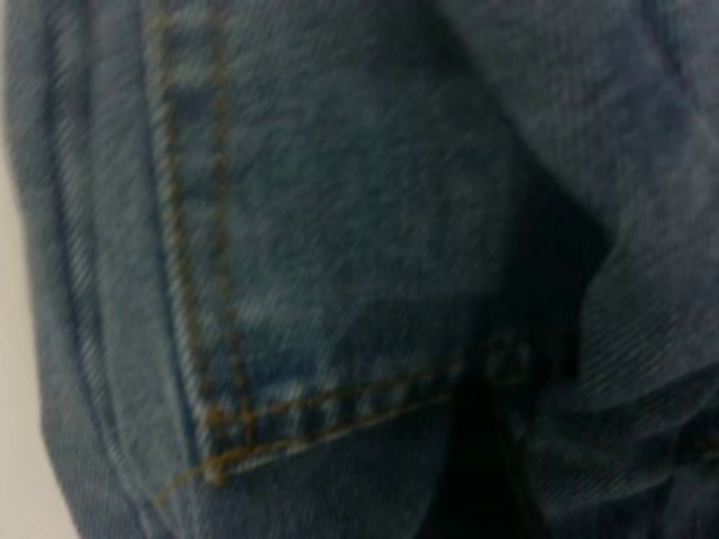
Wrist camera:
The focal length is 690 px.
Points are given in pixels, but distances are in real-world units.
Measure how far the spot at (347, 219) and the spot at (611, 422) are from each other.
Answer:
5.4 centimetres
How far is it from the spot at (357, 471) over to the spot at (334, 487)?
Answer:
0.5 centimetres
need distance the spot at (557, 288) to the spot at (628, 440)
Answer:
2.8 centimetres
Can you tell how far the spot at (628, 440) is from the camera?
Answer:
11.4 centimetres
How far does the spot at (611, 422) lie from the point of view of this shot?
Answer:
11.3 centimetres
In this picture, how far from the camera is the spot at (347, 219)?
Answer:
11.1 centimetres
The spot at (557, 288) — depth?
Answer:
11.5 centimetres
How far from the camera would you say the spot at (334, 487) is?
Answer:
11.6 centimetres
